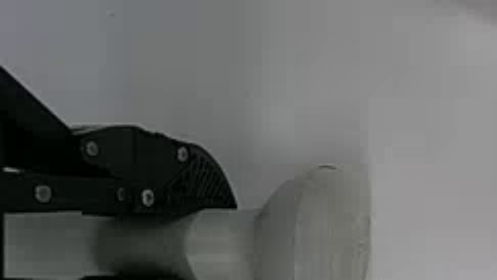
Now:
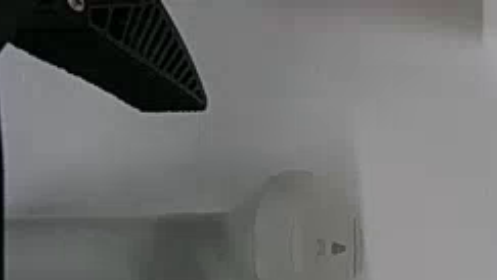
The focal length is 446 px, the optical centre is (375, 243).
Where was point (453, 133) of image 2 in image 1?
[467, 125]
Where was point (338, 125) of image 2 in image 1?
[358, 107]
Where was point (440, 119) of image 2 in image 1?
[457, 110]
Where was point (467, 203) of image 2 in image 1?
[474, 196]
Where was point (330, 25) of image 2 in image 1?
out of view
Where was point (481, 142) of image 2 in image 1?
[493, 136]
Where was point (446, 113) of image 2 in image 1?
[463, 104]
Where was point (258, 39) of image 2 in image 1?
[282, 5]
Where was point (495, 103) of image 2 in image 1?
out of view
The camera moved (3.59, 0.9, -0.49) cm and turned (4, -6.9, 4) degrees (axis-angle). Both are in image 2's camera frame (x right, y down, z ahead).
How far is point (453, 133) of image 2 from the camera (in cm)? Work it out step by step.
Match in image 1: (467, 125)
Lens distortion: small
Without the rotation = (467, 125) rotated by (-4, 6.9, -4) degrees = (515, 147)
Disparity in x = 515 − 453 = 62 px
Pixels from centre = 515 − 375 = 140 px
Depth = (focal length × move right − pixels from centre × move ahead) ÷ disparity = (446 × 3.59 − 140 × (-0.49)) ÷ 62 = (1601.14 − (-68.6)) ÷ 62 = 1669.74 ÷ 62 = 26.9 cm
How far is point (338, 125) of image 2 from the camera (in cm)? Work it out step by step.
Match in image 1: (358, 107)
Lens distortion: small
Without the rotation = (358, 107) rotated by (-4, 6.9, -4) degrees = (403, 140)
Disparity in x = 403 − 338 = 65 px
Pixels from centre = 403 − 375 = 28 px
Depth = (focal length × move right − pixels from centre × move ahead) ÷ disparity = (446 × 3.59 − 28 × (-0.49)) ÷ 65 = (1601.14 − (-13.72)) ÷ 65 = 1614.86 ÷ 65 = 24.8 cm
